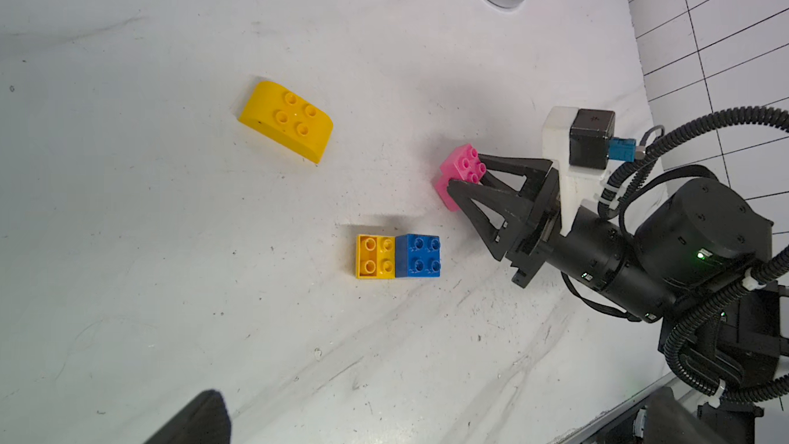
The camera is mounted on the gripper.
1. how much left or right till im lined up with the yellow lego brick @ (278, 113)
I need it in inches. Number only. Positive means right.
-4.5
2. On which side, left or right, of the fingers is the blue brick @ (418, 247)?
left
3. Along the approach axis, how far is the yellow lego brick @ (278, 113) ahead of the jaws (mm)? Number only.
212
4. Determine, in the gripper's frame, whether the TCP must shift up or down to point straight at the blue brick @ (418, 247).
down
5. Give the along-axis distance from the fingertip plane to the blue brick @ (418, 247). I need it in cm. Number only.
19.6
